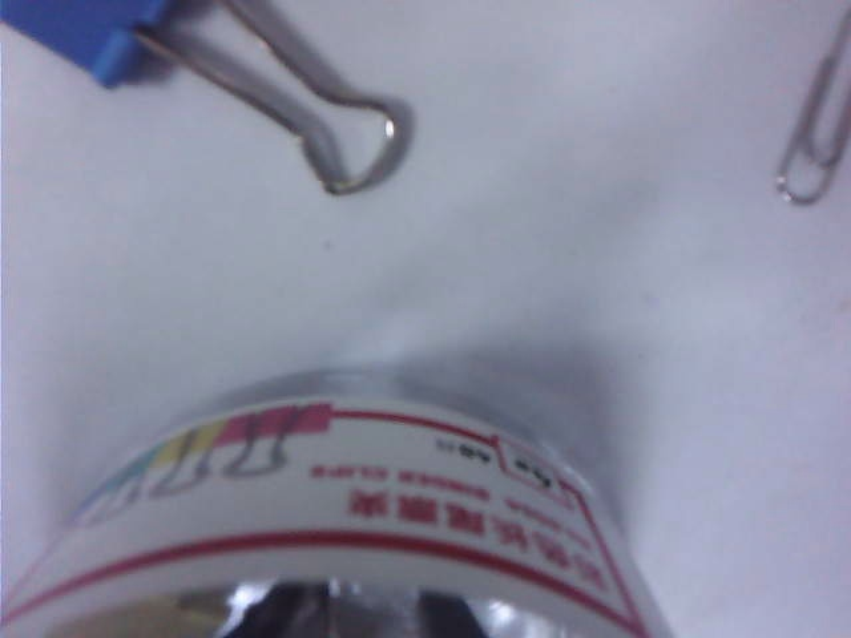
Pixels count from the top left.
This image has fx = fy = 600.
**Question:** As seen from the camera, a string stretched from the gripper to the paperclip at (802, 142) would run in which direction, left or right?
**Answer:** right

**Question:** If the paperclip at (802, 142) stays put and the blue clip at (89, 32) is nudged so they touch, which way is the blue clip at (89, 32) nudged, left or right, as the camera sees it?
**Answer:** right

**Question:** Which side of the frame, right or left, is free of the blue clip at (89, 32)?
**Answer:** right

